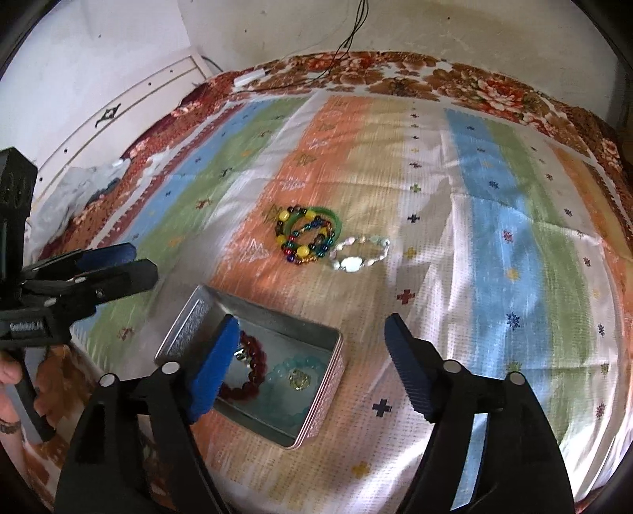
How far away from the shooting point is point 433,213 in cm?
29.3

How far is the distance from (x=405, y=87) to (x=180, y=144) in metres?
0.710

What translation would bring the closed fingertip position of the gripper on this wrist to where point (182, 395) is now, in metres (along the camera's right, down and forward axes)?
(-0.044, 0.007, -0.069)

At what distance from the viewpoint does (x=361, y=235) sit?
0.296 metres

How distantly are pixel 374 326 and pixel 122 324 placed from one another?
0.339 m

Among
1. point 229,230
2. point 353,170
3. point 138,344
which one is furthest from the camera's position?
point 353,170

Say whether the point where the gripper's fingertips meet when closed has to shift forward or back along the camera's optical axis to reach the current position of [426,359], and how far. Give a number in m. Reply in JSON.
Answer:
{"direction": "back", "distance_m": 0.054}

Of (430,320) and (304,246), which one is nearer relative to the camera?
(430,320)

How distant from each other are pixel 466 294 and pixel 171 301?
355 millimetres

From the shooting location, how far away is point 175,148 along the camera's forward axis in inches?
22.37

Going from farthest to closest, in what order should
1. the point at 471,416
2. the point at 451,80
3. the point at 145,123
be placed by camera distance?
the point at 145,123
the point at 451,80
the point at 471,416

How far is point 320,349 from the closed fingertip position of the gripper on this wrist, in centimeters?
10.0

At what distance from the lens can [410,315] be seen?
0.223 meters

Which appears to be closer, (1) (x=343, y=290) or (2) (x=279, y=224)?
(1) (x=343, y=290)

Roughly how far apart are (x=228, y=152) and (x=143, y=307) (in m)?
0.370

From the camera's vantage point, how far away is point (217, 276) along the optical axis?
0.289m

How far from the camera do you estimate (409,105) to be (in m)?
0.507

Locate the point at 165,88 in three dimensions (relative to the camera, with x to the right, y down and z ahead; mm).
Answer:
(-705, -801, 761)

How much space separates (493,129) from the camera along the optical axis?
0.421 metres

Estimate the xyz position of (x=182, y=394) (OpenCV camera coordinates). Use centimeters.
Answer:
(-4.3, 4.4, 6.1)

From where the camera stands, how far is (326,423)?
175 mm

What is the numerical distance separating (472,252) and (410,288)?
0.099 m

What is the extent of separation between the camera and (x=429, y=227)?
11.09 inches

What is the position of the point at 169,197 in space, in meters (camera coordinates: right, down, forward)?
(-0.296, -0.125, 0.419)

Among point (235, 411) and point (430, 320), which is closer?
point (235, 411)

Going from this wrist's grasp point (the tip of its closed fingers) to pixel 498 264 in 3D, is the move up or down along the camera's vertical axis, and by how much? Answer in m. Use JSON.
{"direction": "up", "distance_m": 0.030}

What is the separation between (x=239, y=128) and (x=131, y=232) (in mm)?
374
